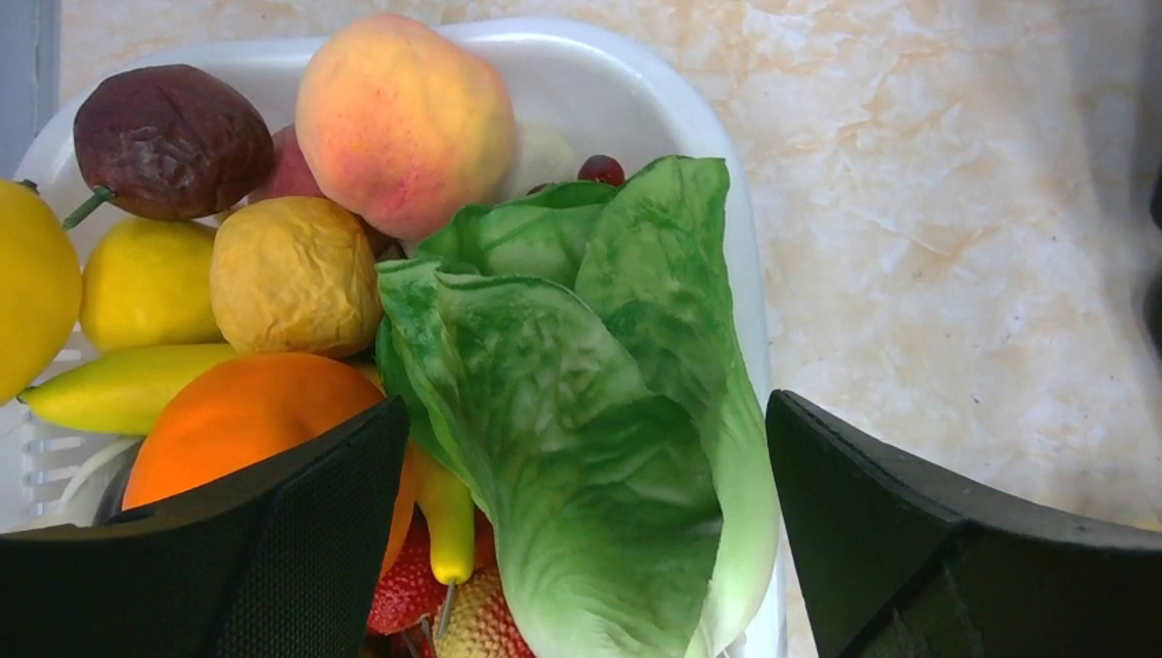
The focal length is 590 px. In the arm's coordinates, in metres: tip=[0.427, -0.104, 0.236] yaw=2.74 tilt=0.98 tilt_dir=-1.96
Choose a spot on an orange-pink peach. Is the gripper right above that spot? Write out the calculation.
Orange-pink peach: pixel (404, 124)
Going straight down, the gripper lands at: (590, 406)
Gap right in the image ~ -0.061 m
Gap up in the image ~ 0.090 m
Image right, in the arm's axes = (cos(yaw), sin(yaw)) = (cos(2.74), sin(2.74)) = (-0.920, 0.391)
Image up, in the arm's axes = (-sin(yaw), cos(yaw)) = (-0.391, -0.920)
Move = gap right * image right + gap up * image up = -0.061 * (-0.920, 0.391) + 0.090 * (-0.391, -0.920) = (0.021, -0.107) m
New position = tip + move = (0.427, -0.104) + (0.021, -0.107) = (0.448, -0.211) m
Distance to move = sqrt(0.021**2 + (-0.107)**2) = 0.109 m
Lined up (within 0.02 m)? 0.109 >= 0.02, so no
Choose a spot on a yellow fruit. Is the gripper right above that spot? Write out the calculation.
Yellow fruit: pixel (147, 267)
Going straight down, the gripper lands at: (590, 406)
Gap right in the image ~ -0.165 m
Gap up in the image ~ 0.048 m
Image right, in the arm's axes = (cos(yaw), sin(yaw)) = (cos(2.74), sin(2.74)) = (-0.920, 0.391)
Image up, in the arm's axes = (-sin(yaw), cos(yaw)) = (-0.391, -0.920)
Move = gap right * image right + gap up * image up = -0.165 * (-0.920, 0.391) + 0.048 * (-0.391, -0.920) = (0.133, -0.109) m
New position = tip + move = (0.427, -0.104) + (0.133, -0.109) = (0.560, -0.213) m
Distance to move = sqrt(0.133**2 + (-0.109)**2) = 0.172 m
Lined up (within 0.02 m)? 0.172 >= 0.02, so no
